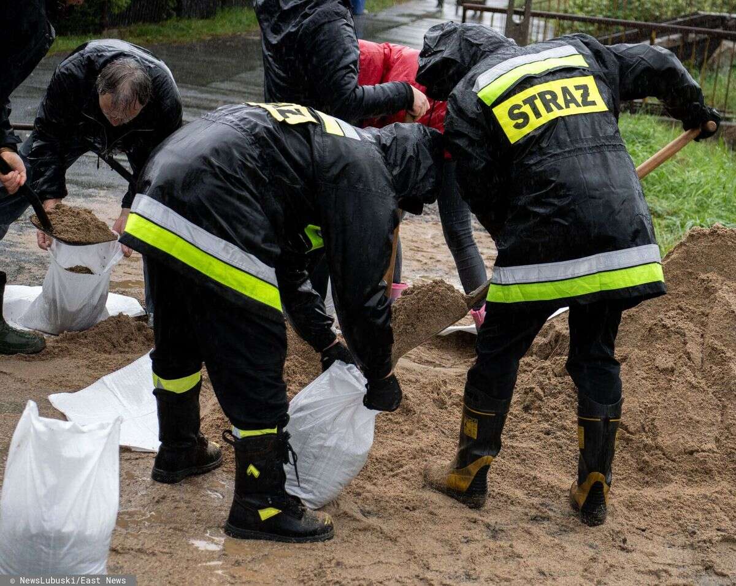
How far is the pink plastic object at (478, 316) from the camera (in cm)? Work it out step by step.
Edge pixels: (484, 303), (478, 329)
Physical span ~ 14.5 cm
Apparent span = sqrt((484 - 478)**2 + (329 - 303)**2) = 27 px
Focal length ~ 860 px
Distance from the camera = focal length * physical span / apparent span = 860 * 14.5 / 27 = 461.9 cm
